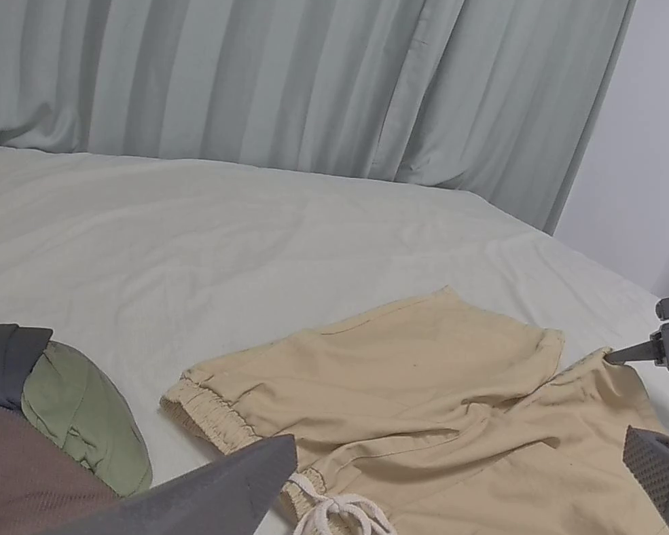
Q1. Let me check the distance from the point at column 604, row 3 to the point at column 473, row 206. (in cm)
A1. 148.7 cm

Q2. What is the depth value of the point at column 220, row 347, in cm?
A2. 39.0 cm

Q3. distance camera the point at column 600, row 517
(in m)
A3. 0.211 m

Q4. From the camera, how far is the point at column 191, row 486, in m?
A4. 0.067 m

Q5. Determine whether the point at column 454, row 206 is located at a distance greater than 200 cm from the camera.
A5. no

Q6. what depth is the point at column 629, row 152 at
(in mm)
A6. 1569 mm

